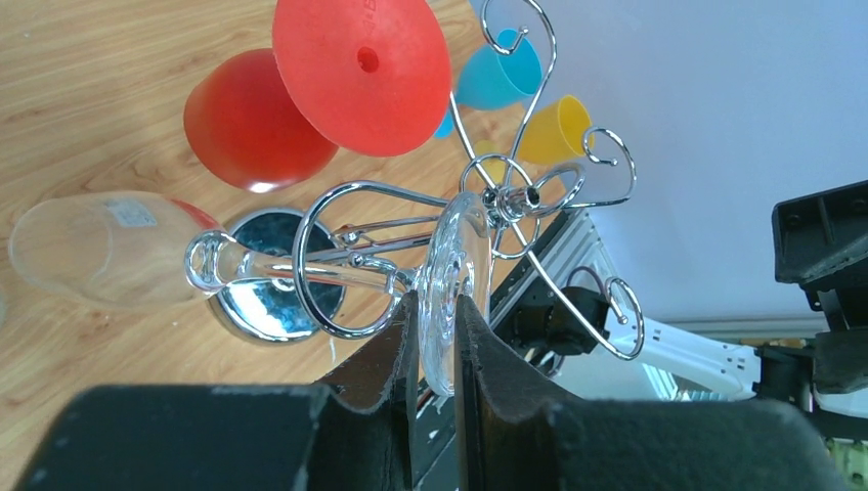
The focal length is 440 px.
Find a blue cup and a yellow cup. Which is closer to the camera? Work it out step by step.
Blue cup: at (502, 79), depth ≈ 52.2 cm
Yellow cup: at (550, 147), depth ≈ 59.7 cm
Depths: 52.2 < 59.7
Closer: blue cup
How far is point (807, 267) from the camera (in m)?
0.225
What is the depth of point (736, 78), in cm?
62.2
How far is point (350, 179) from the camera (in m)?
0.545
